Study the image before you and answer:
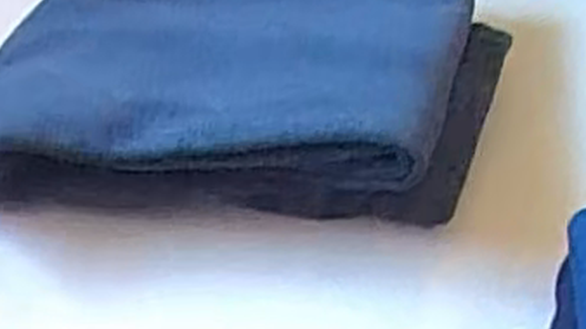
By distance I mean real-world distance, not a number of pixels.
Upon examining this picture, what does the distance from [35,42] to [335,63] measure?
8.75 inches

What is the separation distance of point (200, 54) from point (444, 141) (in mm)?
190

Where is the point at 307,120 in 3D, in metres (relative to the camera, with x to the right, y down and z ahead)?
(0.009, -0.027, 0.636)

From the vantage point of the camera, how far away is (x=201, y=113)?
0.676 metres

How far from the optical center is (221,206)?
0.690 meters

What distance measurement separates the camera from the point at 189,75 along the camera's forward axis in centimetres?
71.8

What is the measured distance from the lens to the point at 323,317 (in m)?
0.685

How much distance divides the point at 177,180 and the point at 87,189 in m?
0.063

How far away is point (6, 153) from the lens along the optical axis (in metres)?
0.651

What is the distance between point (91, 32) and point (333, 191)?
0.765 feet

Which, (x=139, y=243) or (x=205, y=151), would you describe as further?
(x=139, y=243)

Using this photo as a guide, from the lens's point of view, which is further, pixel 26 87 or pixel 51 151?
pixel 26 87

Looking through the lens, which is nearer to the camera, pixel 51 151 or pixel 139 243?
pixel 51 151

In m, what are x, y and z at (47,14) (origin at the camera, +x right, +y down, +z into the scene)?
(-0.185, -0.113, 0.787)

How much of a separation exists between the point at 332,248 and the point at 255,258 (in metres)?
0.052

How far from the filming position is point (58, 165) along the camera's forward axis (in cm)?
66.1

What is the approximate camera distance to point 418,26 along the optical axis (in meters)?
0.761

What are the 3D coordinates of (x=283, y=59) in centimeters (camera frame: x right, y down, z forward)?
(-0.6, -7.1, 70.6)

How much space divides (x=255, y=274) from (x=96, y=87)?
165 millimetres

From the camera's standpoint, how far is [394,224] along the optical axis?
69.1 cm

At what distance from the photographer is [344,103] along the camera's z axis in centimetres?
64.7
